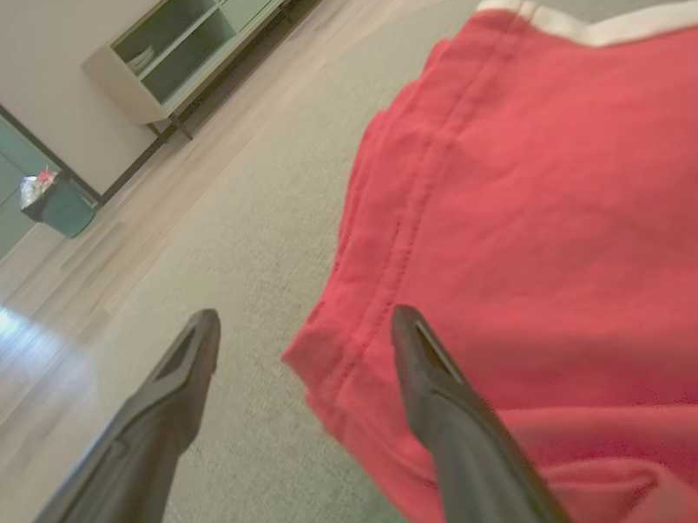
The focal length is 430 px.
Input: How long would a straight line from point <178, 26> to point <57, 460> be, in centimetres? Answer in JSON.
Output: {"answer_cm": 180.9}
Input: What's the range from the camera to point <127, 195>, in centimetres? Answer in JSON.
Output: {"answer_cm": 194.3}
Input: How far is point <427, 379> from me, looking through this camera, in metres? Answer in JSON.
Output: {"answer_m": 0.083}
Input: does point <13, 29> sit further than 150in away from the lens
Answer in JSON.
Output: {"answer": false}
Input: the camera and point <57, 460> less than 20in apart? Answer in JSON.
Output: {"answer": false}
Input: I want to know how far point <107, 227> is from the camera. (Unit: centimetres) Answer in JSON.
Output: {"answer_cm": 180.0}
